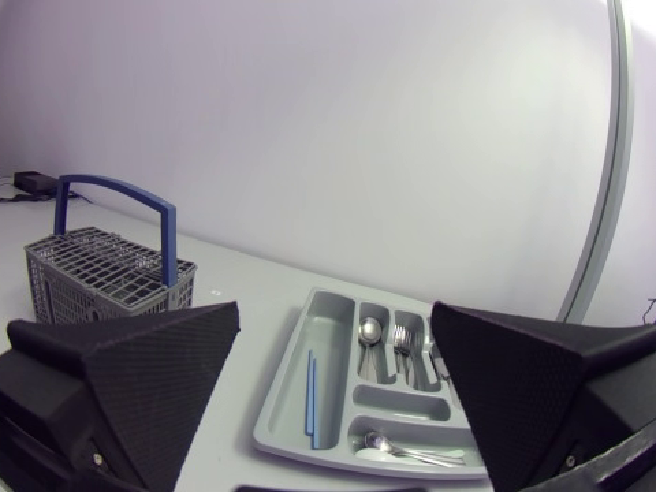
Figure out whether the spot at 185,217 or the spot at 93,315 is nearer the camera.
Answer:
The spot at 93,315.
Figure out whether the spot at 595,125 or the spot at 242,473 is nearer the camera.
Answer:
The spot at 242,473.
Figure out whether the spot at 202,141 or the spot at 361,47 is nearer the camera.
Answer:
The spot at 361,47.
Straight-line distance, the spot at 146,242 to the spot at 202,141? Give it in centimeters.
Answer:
32.0 centimetres.
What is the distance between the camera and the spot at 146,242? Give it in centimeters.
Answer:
70.7 centimetres.
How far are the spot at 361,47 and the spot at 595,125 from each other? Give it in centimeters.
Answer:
76.1 centimetres.
